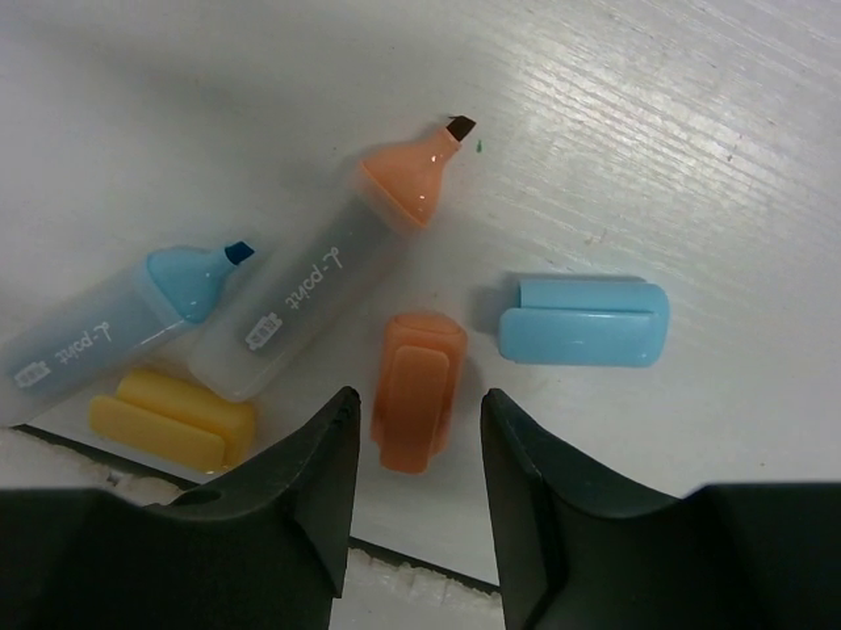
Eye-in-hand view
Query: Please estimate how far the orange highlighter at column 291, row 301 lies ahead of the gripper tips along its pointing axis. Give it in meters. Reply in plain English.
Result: 0.012 meters more.
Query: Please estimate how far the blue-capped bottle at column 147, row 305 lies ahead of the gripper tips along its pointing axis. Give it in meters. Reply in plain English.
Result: 0.015 meters more.
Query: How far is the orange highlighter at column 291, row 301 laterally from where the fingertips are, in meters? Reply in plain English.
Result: About 0.034 meters left, I think.
